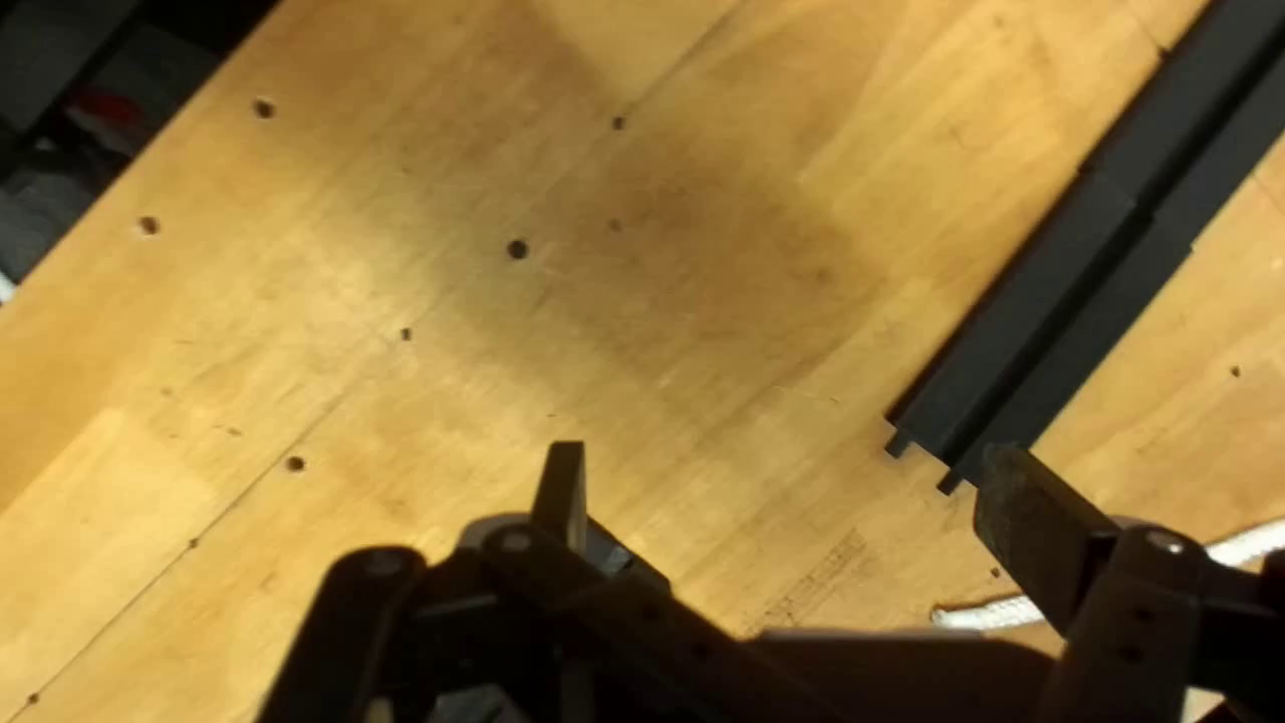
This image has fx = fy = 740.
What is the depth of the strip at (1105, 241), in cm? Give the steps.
Physical size ~ 7.1 cm
Opposite edges: (1056, 202), (1163, 286)
Size in the image = sqrt((1163 - 1056)**2 + (286 - 202)**2) = 136 px
Depth = focal length * physical size / size in the image = 740 * 7.1 / 136 = 38.6 cm
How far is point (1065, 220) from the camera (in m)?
0.358
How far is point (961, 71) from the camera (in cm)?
35.0
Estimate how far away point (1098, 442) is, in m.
0.383
